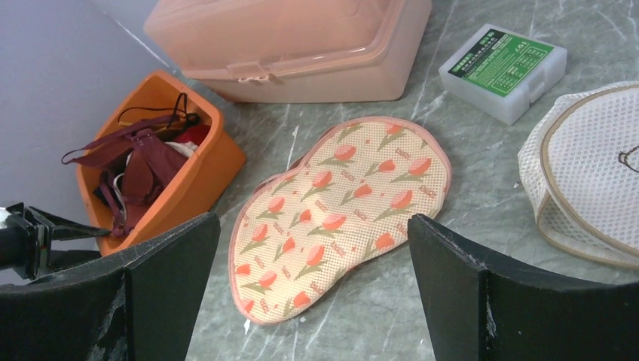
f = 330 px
How far back from the lens is the spot at pixel column 591, row 159 in centimeters? Reply in plain English.
Answer:
From the lens, the spot at pixel column 591, row 159 is about 28.5 cm away.
How much distance separates the camera from the spot at pixel column 408, row 16 in centimeters? Reply in plain English.
Answer:
The depth at the spot at pixel column 408, row 16 is 42.4 cm.
Say which is nearer to the lens: the spot at pixel column 587, row 171 or the spot at pixel column 26, row 217. Reply in plain English.
Answer:
For the spot at pixel column 587, row 171 versus the spot at pixel column 26, row 217, closer to the camera is the spot at pixel column 587, row 171.
hey which is further back, the spot at pixel column 597, row 113 or the spot at pixel column 453, row 79
Reply in plain English.
Answer:
Ranking the spot at pixel column 597, row 113 and the spot at pixel column 453, row 79 by depth, the farther comes out as the spot at pixel column 453, row 79.
Estimate how far from the lens the spot at pixel column 591, row 204 is. Use centimeters. Reply in plain English.
Answer:
The image puts the spot at pixel column 591, row 204 at a depth of 27.3 cm.
